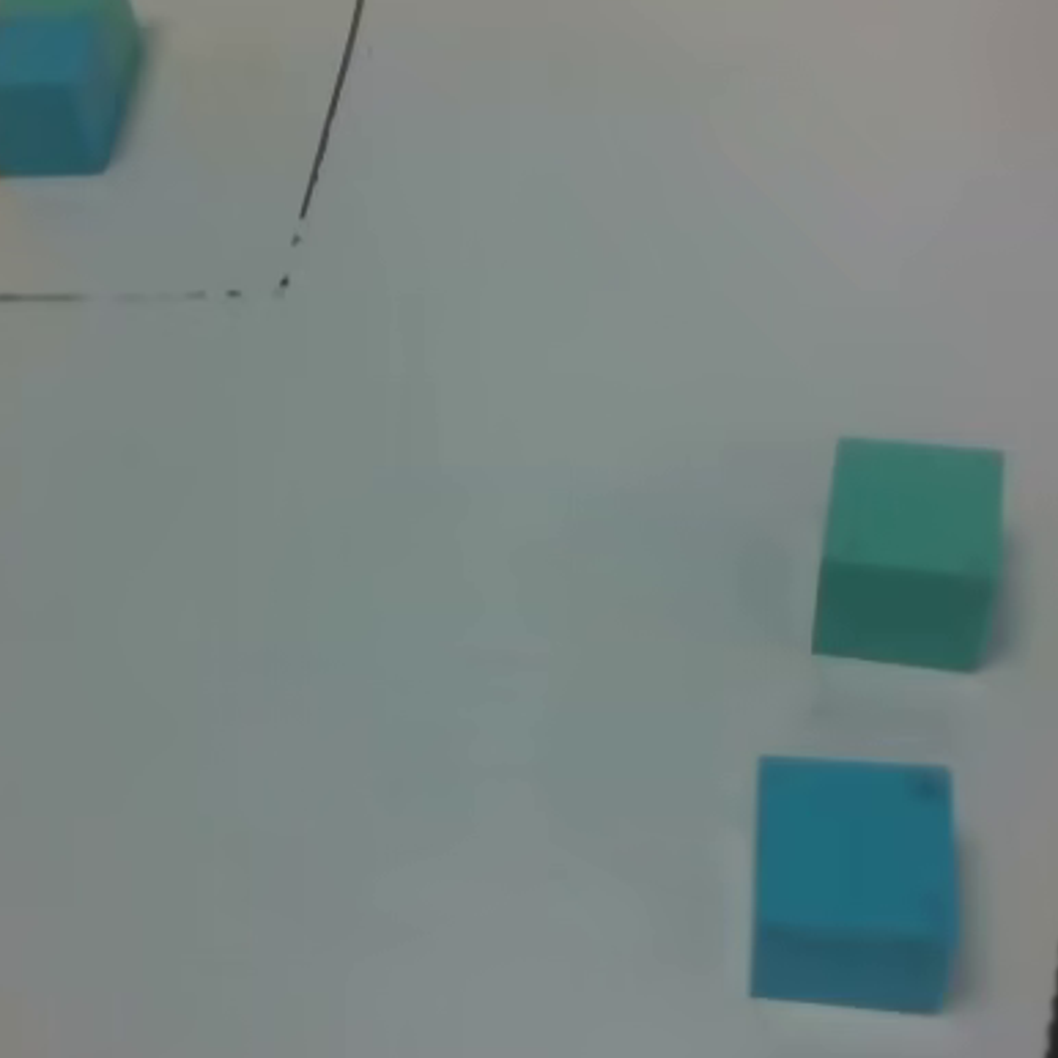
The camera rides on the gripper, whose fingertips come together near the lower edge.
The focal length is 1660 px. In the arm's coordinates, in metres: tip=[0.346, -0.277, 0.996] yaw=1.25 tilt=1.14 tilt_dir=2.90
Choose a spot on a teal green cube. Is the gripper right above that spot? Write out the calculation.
Teal green cube: at (916, 508)
Where the gripper would land: below the picture
Error right in the picture: about 0.105 m
Error up in the picture: about 0.223 m
Picture right, in the arm's axes = (cos(yaw), sin(yaw)) = (cos(1.25), sin(1.25)) = (0.315, 0.949)
Picture up, in the arm's axes = (-sin(yaw), cos(yaw)) = (-0.949, 0.315)
Move = error right * picture right + error up * picture up = 0.105 * (0.315, 0.949) + 0.223 * (-0.949, 0.315) = (-0.179, 0.170) m
Goal = tip + move = (0.346, -0.277) + (-0.179, 0.170) = (0.167, -0.107) m
Distance to move = sqrt((-0.179)^2 + 0.170^2) = 0.247 m
Lined up (within 0.02 m)? 0.247 >= 0.02, so no
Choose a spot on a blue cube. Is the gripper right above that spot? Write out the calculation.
Blue cube: at (856, 837)
Where the gripper would land: below the picture
Error right in the picture: about 0.074 m
Error up in the picture: about 0.139 m
Picture right, in the arm's axes = (cos(yaw), sin(yaw)) = (cos(1.25), sin(1.25)) = (0.315, 0.949)
Picture up, in the arm's axes = (-sin(yaw), cos(yaw)) = (-0.949, 0.315)
Move = error right * picture right + error up * picture up = 0.074 * (0.315, 0.949) + 0.139 * (-0.949, 0.315) = (-0.109, 0.114) m
Goal = tip + move = (0.346, -0.277) + (-0.109, 0.114) = (0.237, -0.163) m
Distance to move = sqrt((-0.109)^2 + 0.114^2) = 0.158 m
Lined up (within 0.02 m)? 0.158 >= 0.02, so no
